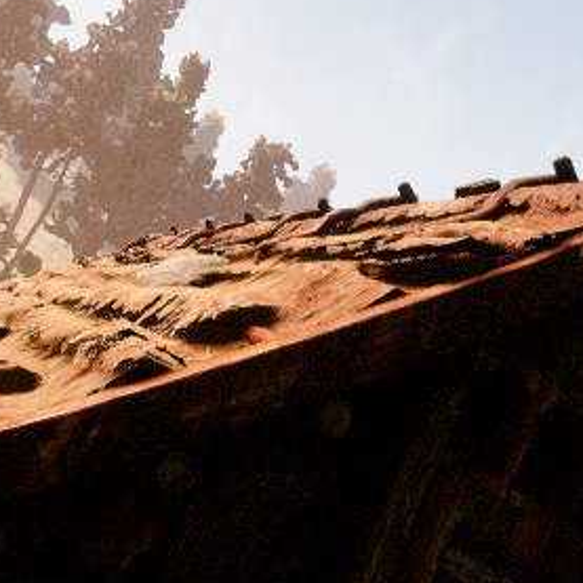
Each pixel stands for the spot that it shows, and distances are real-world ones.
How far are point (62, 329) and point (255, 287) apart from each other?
1367mm

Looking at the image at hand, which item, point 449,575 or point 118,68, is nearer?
point 449,575

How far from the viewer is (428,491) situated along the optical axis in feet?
15.3

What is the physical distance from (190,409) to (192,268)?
8.89 feet

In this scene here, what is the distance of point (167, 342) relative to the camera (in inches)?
151

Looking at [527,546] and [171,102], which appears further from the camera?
[171,102]

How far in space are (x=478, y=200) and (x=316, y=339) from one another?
359cm

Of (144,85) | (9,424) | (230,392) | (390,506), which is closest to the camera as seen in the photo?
(9,424)

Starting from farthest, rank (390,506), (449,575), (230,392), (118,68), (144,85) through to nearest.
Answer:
(144,85) > (118,68) > (449,575) > (390,506) > (230,392)

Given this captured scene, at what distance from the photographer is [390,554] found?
4.34 meters

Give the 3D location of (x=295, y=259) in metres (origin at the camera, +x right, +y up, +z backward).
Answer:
(-0.01, 0.31, -6.48)

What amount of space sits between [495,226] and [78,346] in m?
2.95

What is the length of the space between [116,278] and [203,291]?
3.97 metres

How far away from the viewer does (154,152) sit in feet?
218

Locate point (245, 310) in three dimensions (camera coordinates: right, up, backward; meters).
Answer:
(-0.33, -0.11, -4.37)

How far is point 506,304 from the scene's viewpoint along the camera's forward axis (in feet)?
13.7

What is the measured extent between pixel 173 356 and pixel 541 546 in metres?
3.14

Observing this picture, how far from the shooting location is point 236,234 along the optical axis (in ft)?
33.6

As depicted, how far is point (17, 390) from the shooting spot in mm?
3615

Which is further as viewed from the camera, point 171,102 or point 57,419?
point 171,102

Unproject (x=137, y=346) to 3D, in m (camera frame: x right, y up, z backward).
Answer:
(-0.79, -0.27, -3.34)

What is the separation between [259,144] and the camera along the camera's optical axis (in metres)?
73.6

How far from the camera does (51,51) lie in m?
67.4
